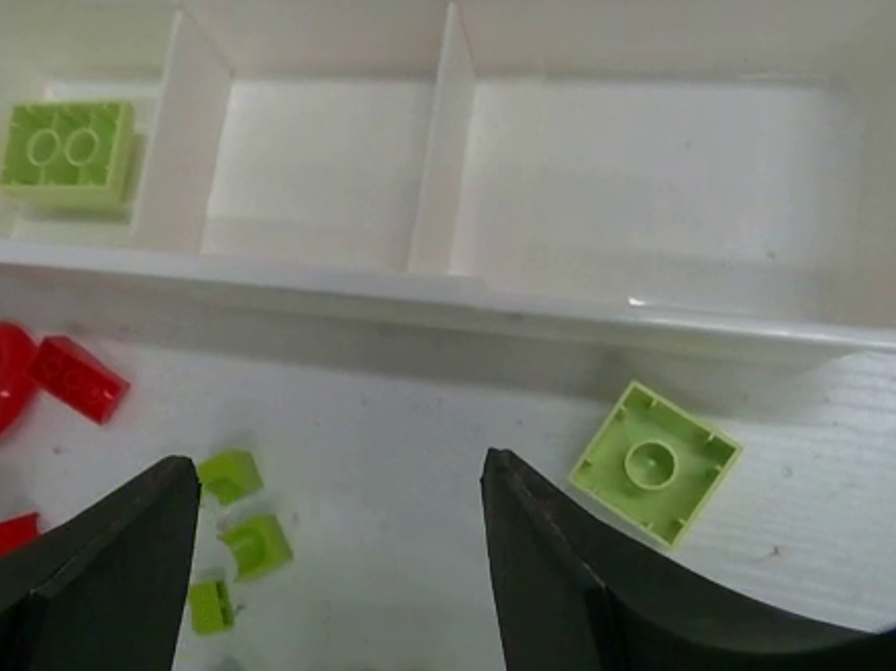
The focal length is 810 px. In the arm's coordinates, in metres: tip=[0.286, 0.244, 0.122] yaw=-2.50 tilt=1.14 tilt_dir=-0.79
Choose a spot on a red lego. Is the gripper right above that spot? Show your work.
Red lego: at (66, 370)
Spot straight below the gripper: (451, 506)
Offset right in the image ≈ -0.125 m
Offset up in the image ≈ 0.048 m
Image right, in the arm's axes = (cos(yaw), sin(yaw)) = (cos(-2.50), sin(-2.50)) = (-0.801, -0.598)
Image up, in the arm's axes = (-sin(yaw), cos(yaw)) = (0.598, -0.801)
Move = offset right × image right + offset up × image up = -0.125 × (-0.801, -0.598) + 0.048 × (0.598, -0.801) = (0.129, 0.036) m
New position = tip + move = (0.286, 0.244) + (0.129, 0.036) = (0.415, 0.280) m
Distance to move = √(0.129² + 0.036²) = 0.134 m
Lined up (within 0.02 m)? 0.134 ≥ 0.02, so no
